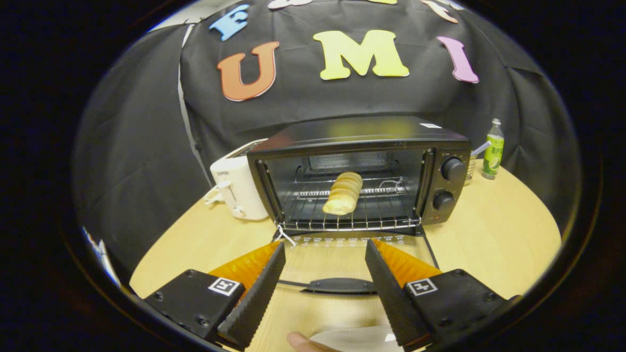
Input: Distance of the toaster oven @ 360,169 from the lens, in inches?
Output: It's roughly 17.0 inches from the lens.
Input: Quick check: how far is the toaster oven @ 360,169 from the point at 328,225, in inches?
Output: Approximately 8.6 inches.
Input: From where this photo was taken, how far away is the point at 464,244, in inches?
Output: It's 7.4 inches away.
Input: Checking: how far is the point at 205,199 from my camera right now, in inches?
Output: Somewhere near 19.6 inches.
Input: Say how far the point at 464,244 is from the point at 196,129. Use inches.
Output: Approximately 42.5 inches.
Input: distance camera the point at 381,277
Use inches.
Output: Around 3.5 inches.
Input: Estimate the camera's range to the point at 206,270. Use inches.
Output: Somewhere near 9.6 inches.
